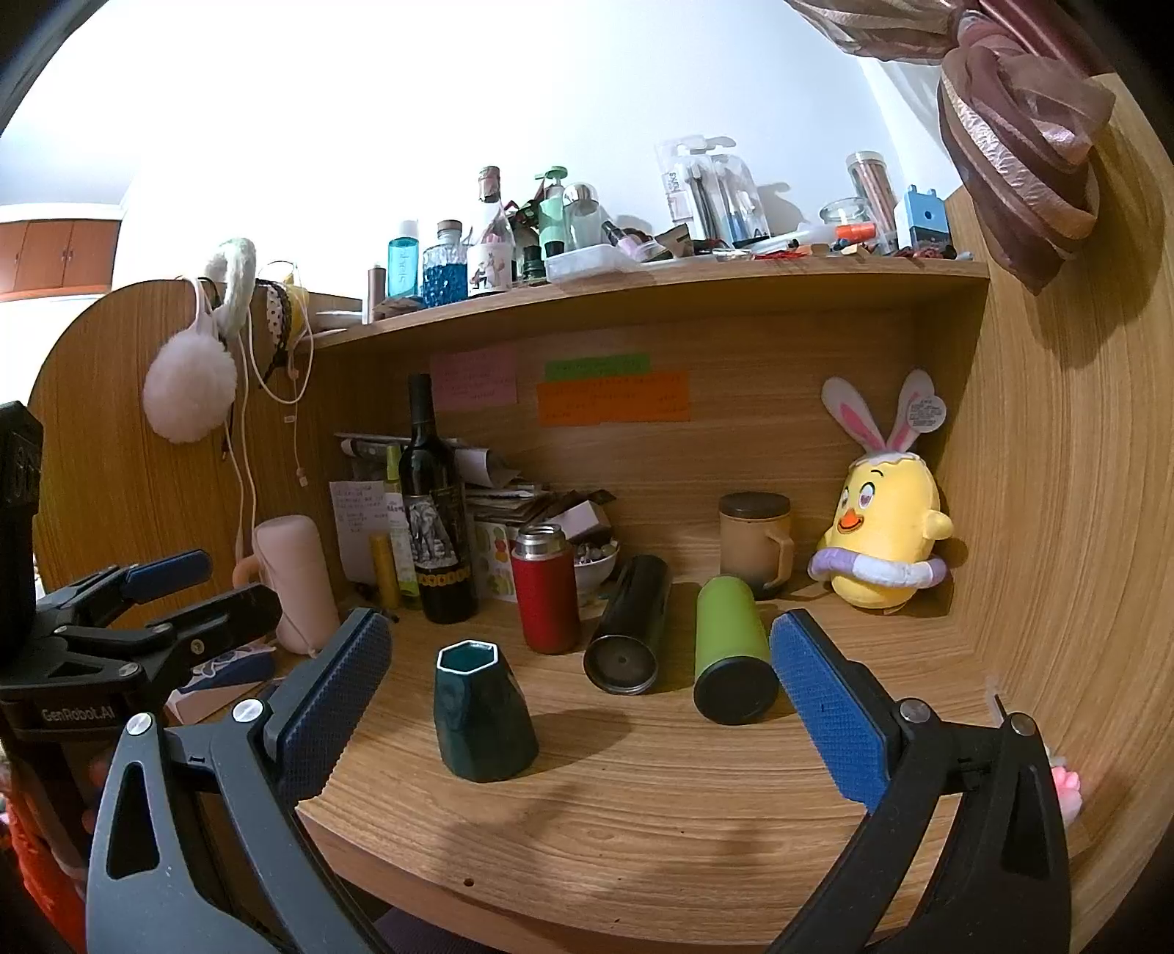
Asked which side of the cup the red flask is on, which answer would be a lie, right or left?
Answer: right
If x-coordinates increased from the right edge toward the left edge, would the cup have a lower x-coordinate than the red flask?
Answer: yes
